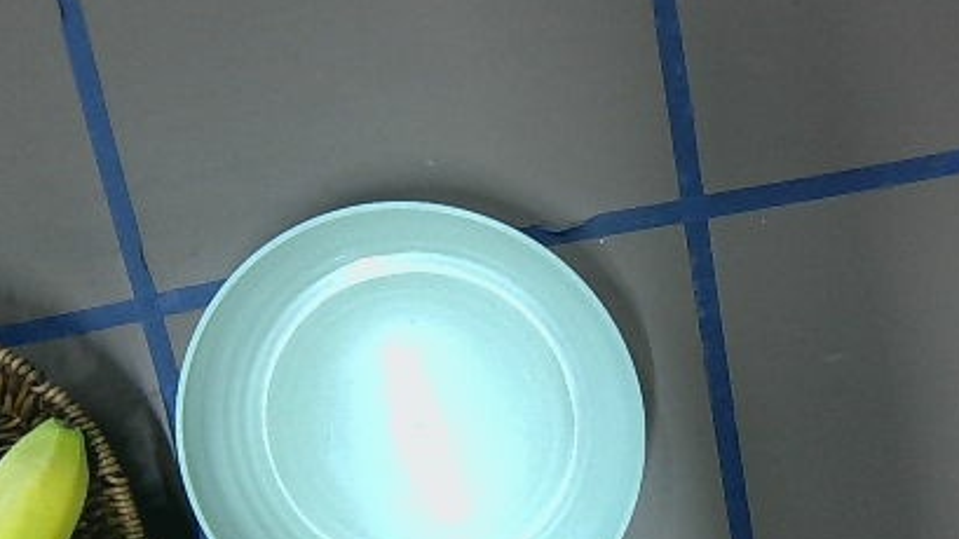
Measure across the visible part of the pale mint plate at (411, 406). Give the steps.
Real span ≈ 19.5 cm
Edge pixels: (177, 428), (643, 428)
Span in the image = 643 - 177 = 466 px
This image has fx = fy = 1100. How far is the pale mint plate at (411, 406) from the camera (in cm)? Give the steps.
Distance from the camera = focal length * real span / span in the image = 1100 * 19.5 / 466 = 46.0 cm
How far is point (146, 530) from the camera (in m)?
0.49
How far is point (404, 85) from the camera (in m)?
0.45
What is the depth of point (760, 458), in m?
0.48
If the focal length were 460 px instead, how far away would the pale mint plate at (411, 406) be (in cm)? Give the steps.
Distance from the camera = focal length * real span / span in the image = 460 * 19.5 / 466 = 19.2 cm
